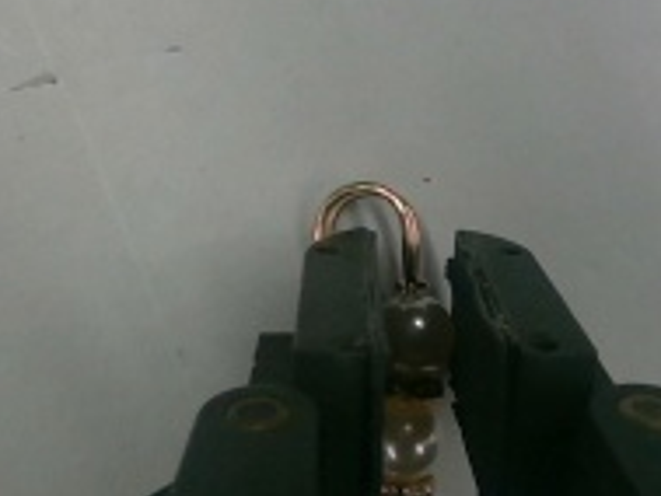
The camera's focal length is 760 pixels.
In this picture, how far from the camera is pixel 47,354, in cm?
Around 10.4 centimeters
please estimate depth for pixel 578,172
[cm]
Around 11.2 centimeters
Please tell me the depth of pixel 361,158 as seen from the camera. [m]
Around 0.109 meters
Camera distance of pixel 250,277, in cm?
Around 10.7 centimeters
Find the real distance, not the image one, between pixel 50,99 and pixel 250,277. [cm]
Around 3.6 centimeters
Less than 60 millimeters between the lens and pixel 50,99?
No
